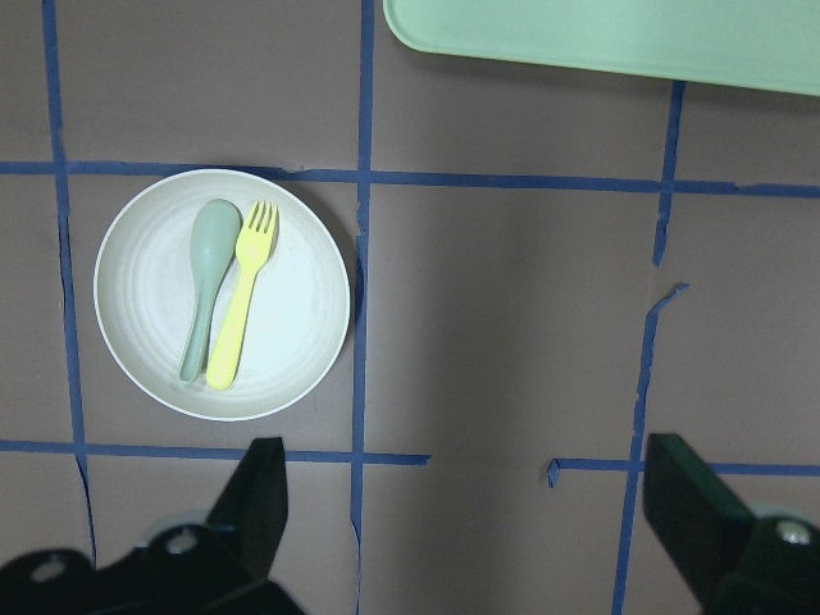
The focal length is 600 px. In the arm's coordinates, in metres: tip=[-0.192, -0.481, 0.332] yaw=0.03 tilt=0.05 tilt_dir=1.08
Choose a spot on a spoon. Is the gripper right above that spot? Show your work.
Spoon: pixel (214, 231)
Going straight down, the gripper lands at: (434, 285)
Offset right in the picture ~ -0.170 m
Offset up in the picture ~ 0.047 m
Picture right, in the arm's axes = (cos(yaw), sin(yaw)) = (cos(0.03), sin(0.03)) = (1.000, 0.030)
Picture up, in the arm's axes = (-sin(yaw), cos(yaw)) = (-0.030, 1.000)
Move = offset right * picture right + offset up * picture up = -0.170 * (1.000, 0.030) + 0.047 * (-0.030, 1.000) = (-0.171, 0.042) m
Goal = tip + move = (-0.192, -0.481) + (-0.171, 0.042) = (-0.363, -0.439) m
Length of the move = sqrt((-0.171)**2 + 0.042**2) = 0.176 m
Lined up (within 0.02 m)? 0.176 >= 0.02, so no
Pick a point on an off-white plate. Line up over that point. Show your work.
Off-white plate: pixel (144, 282)
Going straight down, the gripper lands at: (434, 285)
Offset right in the picture ~ -0.233 m
Offset up in the picture ~ 0.007 m
Picture right, in the arm's axes = (cos(yaw), sin(yaw)) = (cos(0.03), sin(0.03)) = (1.000, 0.030)
Picture up, in the arm's axes = (-sin(yaw), cos(yaw)) = (-0.030, 1.000)
Move = offset right * picture right + offset up * picture up = -0.233 * (1.000, 0.030) + 0.007 * (-0.030, 1.000) = (-0.233, 0.000) m
Goal = tip + move = (-0.192, -0.481) + (-0.233, 0.000) = (-0.425, -0.481) m
Length of the move = sqrt((-0.233)**2 + 0.000**2) = 0.233 m
Lined up before the move (within 0.02 m)? 0.233 >= 0.02, so no
